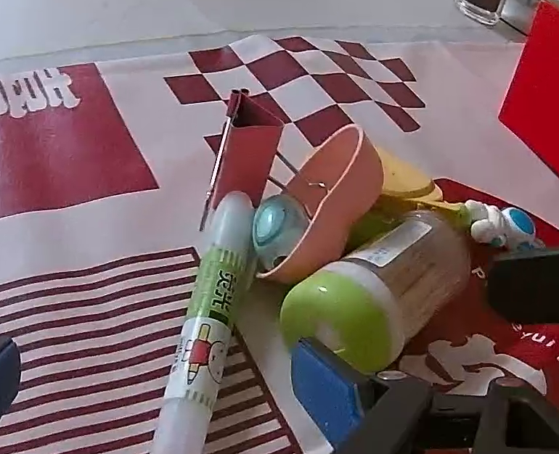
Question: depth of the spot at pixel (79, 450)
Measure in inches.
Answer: 6.4

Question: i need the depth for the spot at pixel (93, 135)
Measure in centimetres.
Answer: 27.8

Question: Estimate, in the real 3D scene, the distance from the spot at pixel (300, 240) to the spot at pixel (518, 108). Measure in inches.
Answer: 11.1

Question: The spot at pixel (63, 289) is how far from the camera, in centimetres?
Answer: 20.6

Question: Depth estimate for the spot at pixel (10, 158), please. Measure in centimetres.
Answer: 25.0

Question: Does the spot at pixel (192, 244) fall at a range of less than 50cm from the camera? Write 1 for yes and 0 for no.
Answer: 1

